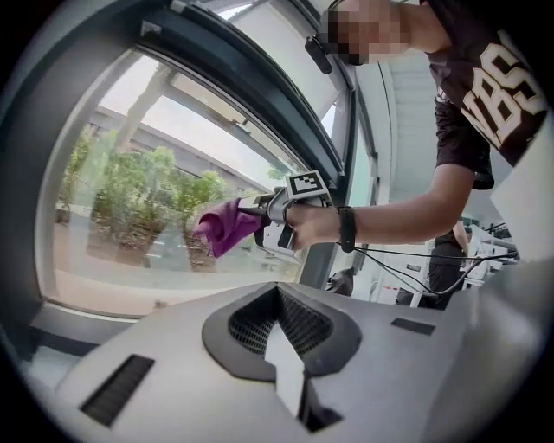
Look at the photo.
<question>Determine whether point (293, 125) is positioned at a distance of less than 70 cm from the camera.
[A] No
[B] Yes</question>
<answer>[B] Yes</answer>
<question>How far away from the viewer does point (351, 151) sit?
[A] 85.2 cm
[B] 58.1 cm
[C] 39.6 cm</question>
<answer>[B] 58.1 cm</answer>
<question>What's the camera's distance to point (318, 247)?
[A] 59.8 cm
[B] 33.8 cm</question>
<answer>[A] 59.8 cm</answer>
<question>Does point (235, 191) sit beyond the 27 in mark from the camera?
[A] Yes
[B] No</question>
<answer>[B] No</answer>
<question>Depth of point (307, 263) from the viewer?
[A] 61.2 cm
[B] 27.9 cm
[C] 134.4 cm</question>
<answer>[A] 61.2 cm</answer>
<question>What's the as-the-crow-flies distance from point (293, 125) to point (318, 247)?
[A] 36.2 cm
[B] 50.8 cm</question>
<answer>[B] 50.8 cm</answer>
